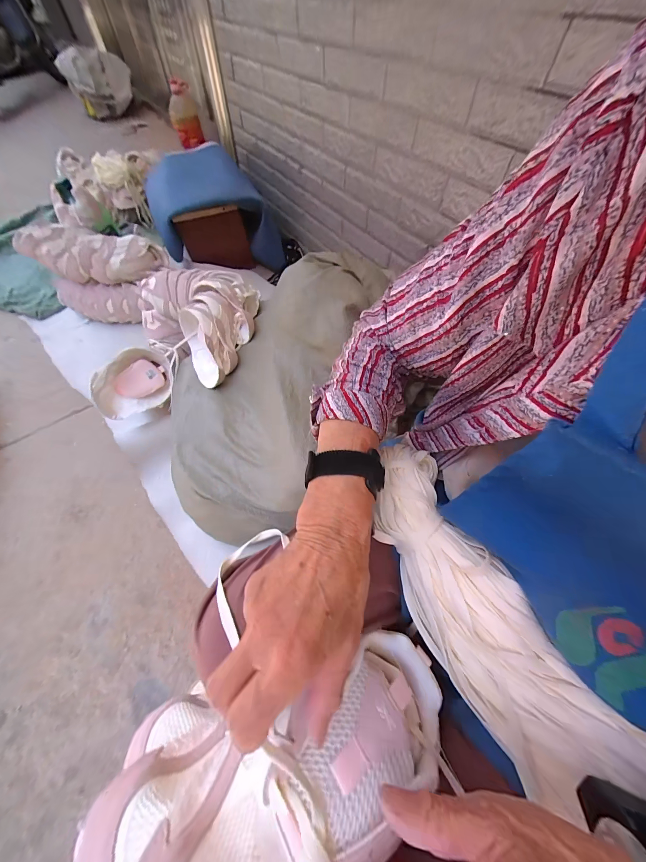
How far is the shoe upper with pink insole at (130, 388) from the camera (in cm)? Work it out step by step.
Edge pixels: (90, 383), (170, 383)
True size ≈ 21.1 cm
Size in the image = 170 - 90 = 80 px
Focal length ≈ 290 px
Depth = focal length * true size / size in the image = 290 * 21.1 / 80 = 76.5 cm
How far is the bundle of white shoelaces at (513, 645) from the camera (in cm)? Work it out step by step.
Edge pixels: (383, 459), (645, 799)
True size ≈ 35.8 cm
Size in the image = sqrt((645 - 383)^2 + (799 - 459)^2) = 429 px
Depth = focal length * true size / size in the image = 290 * 35.8 / 429 = 24.2 cm
